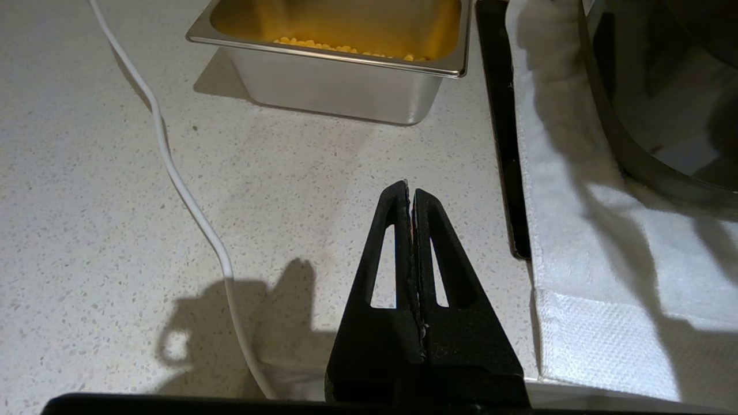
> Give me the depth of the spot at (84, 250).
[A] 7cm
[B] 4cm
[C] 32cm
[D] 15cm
[C]
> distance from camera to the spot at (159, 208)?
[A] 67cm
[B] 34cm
[B]
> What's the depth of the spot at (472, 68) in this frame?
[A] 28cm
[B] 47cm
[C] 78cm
[B]
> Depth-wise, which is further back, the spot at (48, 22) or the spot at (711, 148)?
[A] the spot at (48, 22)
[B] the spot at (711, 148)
[A]
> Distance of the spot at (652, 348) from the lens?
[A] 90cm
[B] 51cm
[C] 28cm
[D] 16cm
[C]
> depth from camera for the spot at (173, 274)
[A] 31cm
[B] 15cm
[A]
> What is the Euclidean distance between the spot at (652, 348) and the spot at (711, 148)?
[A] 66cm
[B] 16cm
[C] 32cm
[B]
